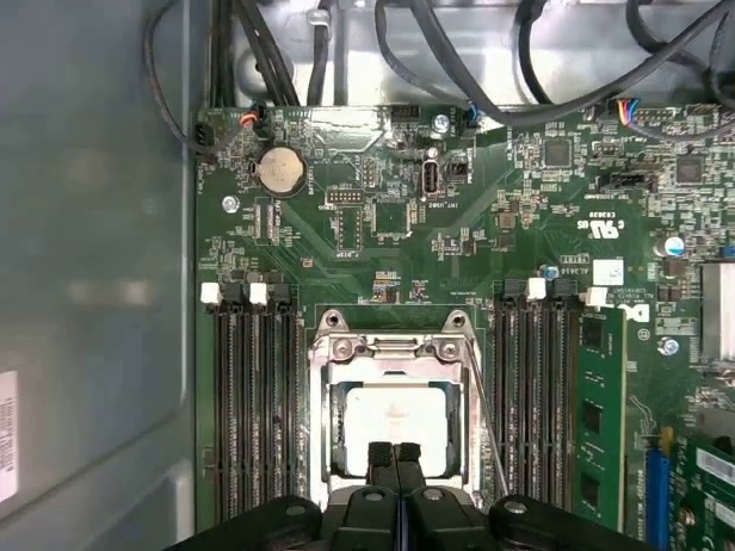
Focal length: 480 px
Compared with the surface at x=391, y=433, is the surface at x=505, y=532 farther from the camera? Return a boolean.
false

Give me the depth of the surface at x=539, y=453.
8.1 in

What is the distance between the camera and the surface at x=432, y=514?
4.0 in

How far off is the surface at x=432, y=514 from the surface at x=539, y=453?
4.9 in

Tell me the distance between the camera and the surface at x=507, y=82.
8.8 in

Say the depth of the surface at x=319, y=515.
4.2 in

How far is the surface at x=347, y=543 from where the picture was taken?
3.5 in

